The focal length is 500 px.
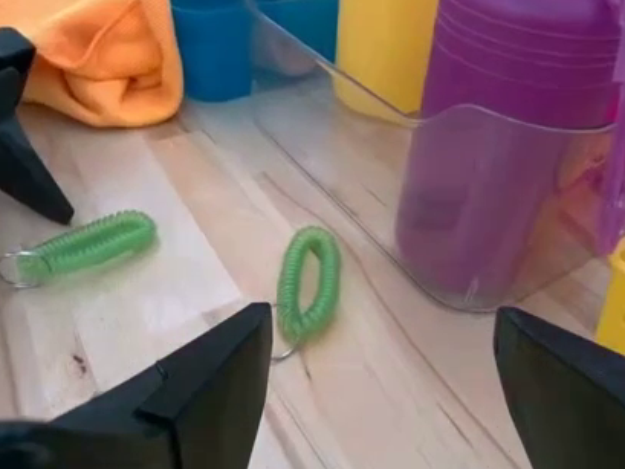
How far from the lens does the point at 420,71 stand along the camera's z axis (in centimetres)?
33.8

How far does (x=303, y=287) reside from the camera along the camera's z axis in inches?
9.61

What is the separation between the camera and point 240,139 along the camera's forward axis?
13.29 inches

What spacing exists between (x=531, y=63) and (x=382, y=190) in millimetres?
151

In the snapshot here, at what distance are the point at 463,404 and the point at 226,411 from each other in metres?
0.149

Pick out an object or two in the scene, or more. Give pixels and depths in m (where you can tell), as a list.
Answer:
- purple bottle [508,132]: 0.159 m
- clear container [567,193]

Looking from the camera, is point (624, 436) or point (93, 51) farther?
point (93, 51)

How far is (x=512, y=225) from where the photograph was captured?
188mm

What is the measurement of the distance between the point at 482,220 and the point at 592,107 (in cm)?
5.5

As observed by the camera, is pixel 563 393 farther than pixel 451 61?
No

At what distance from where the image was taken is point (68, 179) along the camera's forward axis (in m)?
0.300

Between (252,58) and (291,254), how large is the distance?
0.176m

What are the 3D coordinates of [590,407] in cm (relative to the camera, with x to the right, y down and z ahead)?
(4.0, 2.5, 6.9)

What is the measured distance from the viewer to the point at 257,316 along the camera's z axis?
0.098 meters

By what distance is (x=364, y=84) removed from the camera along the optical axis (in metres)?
0.341

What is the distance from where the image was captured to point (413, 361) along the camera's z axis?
8.44 inches

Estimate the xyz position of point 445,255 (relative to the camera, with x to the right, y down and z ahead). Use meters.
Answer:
(0.059, 0.010, 0.218)

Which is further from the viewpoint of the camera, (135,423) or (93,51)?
(93,51)
